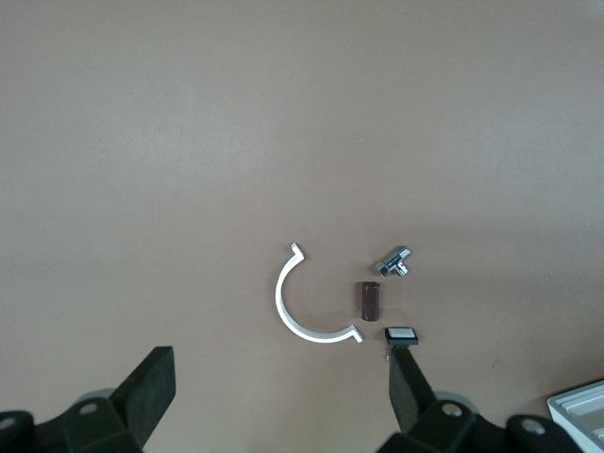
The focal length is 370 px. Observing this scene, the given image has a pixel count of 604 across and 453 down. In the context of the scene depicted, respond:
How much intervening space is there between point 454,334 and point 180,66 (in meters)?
0.64

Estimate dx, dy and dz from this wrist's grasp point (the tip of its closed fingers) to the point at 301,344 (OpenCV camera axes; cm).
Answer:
(0.4, 13.9, 48.0)

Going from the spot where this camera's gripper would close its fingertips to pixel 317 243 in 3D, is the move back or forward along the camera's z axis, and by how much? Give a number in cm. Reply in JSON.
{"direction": "forward", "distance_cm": 45.4}

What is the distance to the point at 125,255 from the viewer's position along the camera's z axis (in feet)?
2.06

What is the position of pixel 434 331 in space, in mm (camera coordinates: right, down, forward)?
(226, 176, 635)

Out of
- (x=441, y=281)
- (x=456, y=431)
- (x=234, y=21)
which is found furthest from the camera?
(x=441, y=281)

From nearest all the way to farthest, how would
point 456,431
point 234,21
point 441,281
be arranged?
point 456,431 < point 234,21 < point 441,281

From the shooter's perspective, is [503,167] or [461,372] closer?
[503,167]

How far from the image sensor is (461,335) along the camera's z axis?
2.082 ft

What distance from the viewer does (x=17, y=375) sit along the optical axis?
0.66m

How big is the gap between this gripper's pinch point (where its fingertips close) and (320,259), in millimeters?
459

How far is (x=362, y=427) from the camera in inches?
26.11

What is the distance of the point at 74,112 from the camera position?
597mm

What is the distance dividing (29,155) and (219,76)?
347mm

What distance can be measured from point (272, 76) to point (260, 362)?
0.49 m

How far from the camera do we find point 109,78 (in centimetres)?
58.8

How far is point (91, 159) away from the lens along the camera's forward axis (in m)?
0.61

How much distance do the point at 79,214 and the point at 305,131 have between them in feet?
1.34

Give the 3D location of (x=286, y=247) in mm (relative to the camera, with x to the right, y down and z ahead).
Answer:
(-32, 29, 620)

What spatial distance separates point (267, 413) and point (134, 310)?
0.30 m

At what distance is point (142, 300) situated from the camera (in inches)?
25.19

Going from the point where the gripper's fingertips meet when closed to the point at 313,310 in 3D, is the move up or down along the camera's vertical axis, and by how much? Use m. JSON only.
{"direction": "down", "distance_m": 0.077}

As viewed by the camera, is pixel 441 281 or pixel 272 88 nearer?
pixel 272 88

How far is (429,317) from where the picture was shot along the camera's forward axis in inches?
24.85

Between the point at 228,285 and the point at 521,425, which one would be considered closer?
the point at 521,425

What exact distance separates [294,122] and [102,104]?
0.32 metres

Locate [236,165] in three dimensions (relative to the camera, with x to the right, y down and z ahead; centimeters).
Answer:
(-11.3, -10.7, 60.3)
